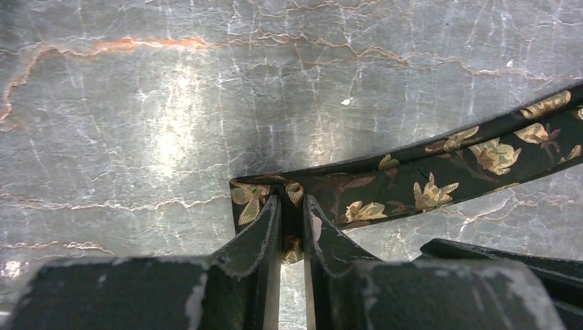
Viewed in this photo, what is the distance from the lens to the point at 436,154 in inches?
7.15

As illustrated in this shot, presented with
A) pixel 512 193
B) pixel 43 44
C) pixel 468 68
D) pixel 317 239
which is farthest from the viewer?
pixel 512 193

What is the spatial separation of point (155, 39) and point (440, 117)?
0.542 feet

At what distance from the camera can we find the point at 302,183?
6.73 inches

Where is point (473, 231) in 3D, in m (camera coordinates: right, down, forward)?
(0.126, 0.047, 0.209)

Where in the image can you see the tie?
[426, 165]

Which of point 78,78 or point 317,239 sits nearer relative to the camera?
point 317,239

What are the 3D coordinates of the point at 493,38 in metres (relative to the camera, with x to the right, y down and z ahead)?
(0.117, -0.076, 0.174)

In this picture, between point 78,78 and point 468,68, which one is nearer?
point 78,78

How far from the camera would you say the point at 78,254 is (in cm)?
16.6

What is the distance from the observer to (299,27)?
6.09 inches

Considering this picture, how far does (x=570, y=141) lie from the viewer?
7.27 inches

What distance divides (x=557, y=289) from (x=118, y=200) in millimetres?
202

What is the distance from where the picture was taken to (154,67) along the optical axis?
148 millimetres

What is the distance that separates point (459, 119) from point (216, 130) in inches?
5.79

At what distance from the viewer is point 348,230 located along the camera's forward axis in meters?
0.191

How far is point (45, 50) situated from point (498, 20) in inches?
9.47

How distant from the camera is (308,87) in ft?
0.536
